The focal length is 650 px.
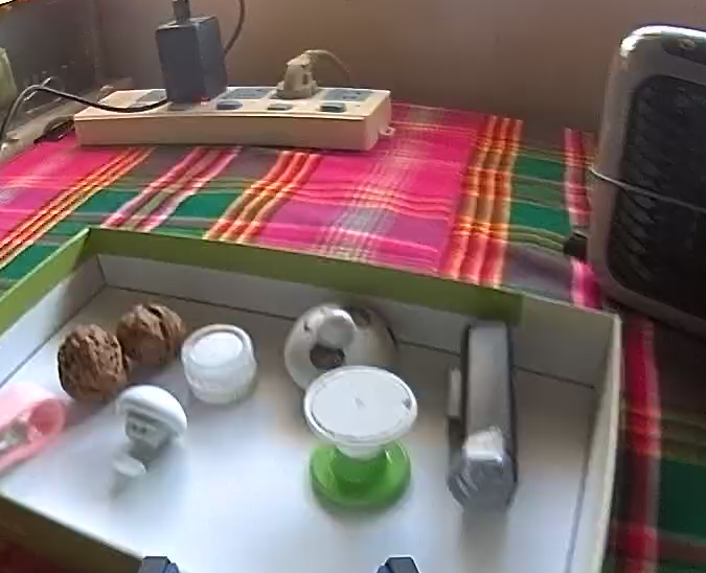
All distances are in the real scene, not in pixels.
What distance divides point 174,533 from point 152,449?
3.9 cm

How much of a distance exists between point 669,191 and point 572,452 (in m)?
0.118

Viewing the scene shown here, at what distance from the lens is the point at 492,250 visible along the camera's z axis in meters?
0.328

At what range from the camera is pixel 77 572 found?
16.8 cm

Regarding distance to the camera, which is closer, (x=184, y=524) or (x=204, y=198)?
(x=184, y=524)

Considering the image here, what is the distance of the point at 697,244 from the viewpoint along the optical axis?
246 millimetres

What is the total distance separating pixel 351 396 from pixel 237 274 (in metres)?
0.102

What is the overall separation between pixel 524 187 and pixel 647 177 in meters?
0.152

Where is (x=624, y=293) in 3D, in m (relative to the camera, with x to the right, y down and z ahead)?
(0.124, -0.001, 0.276)

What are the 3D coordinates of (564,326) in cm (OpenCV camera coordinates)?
(7.9, 1.3, 23.1)

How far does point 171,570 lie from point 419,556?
0.099m

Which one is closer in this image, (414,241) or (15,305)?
(15,305)

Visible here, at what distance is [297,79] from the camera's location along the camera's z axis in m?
0.475

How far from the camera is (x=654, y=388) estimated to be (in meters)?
0.244

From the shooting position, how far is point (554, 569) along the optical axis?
174 mm

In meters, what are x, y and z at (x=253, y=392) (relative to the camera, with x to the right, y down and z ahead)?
(-0.038, 0.040, 0.240)

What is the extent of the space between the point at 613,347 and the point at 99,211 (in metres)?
0.311

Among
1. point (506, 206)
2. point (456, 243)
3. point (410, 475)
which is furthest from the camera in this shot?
point (506, 206)

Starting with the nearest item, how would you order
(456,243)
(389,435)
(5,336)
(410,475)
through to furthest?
1. (389,435)
2. (410,475)
3. (5,336)
4. (456,243)

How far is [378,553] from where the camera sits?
0.595ft

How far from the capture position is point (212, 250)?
0.272m

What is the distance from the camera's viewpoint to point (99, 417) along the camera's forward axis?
0.229 meters

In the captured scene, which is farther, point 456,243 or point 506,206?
point 506,206
